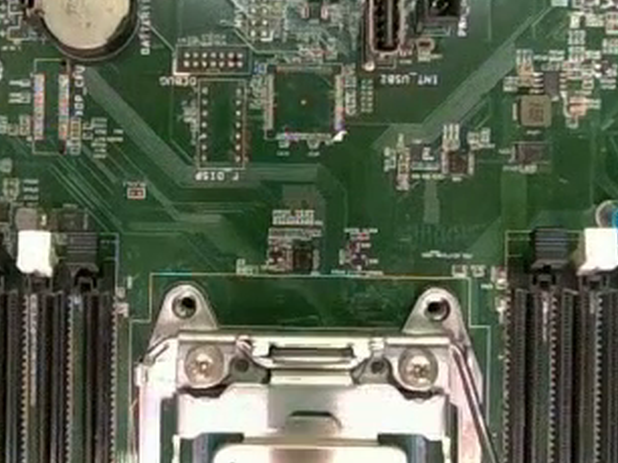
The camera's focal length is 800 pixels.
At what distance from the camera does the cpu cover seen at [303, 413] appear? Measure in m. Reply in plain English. The range from the camera to the cpu cover seen at [303, 413] is 0.173 m.
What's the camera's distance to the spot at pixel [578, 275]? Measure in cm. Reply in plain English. Relative to the camera, the spot at pixel [578, 275] sits at a depth of 17.0 cm.
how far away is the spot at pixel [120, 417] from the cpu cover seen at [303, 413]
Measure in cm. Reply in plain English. distance from the cpu cover seen at [303, 413] to the spot at pixel [120, 417] is roughly 4.1 cm
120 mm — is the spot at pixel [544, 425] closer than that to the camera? No.
